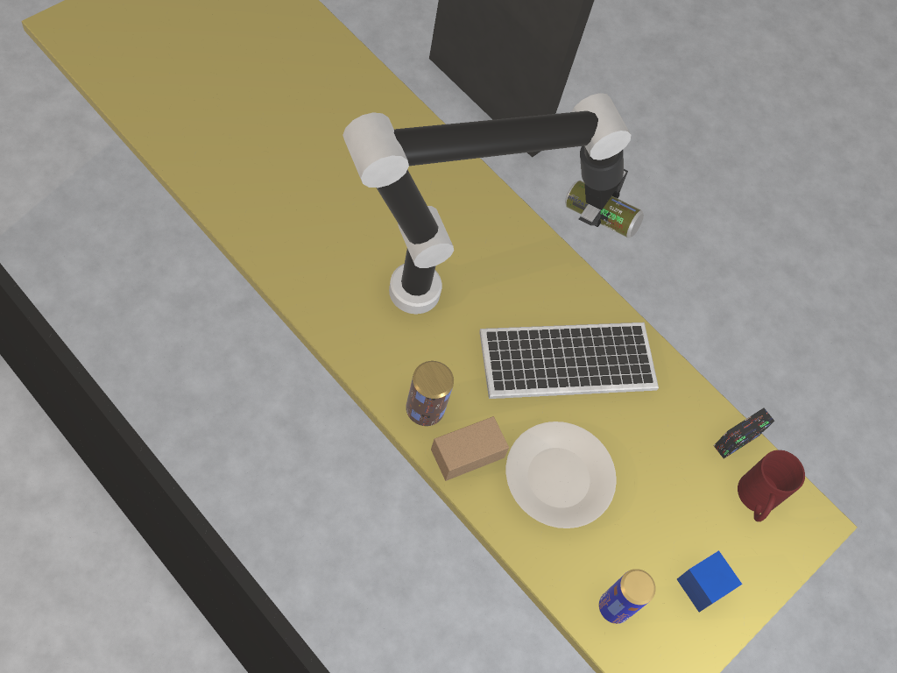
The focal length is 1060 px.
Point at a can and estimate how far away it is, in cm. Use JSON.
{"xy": [429, 393], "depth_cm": 166.1}
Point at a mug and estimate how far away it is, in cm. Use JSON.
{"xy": [778, 475], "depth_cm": 177.7}
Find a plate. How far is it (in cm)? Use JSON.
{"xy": [561, 475], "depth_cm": 175.4}
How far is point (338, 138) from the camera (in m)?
2.015
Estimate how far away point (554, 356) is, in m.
1.840
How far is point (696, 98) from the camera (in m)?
3.050
